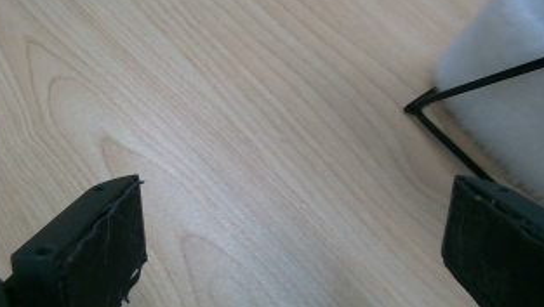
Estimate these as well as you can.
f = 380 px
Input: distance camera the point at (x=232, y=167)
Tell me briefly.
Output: The depth is 16 cm.
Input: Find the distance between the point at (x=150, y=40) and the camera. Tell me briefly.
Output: It's 19 cm away.
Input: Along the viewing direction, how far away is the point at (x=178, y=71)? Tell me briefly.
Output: About 18 cm from the camera.
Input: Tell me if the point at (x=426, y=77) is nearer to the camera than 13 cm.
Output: no
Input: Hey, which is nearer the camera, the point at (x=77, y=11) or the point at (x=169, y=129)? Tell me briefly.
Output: The point at (x=169, y=129) is closest.
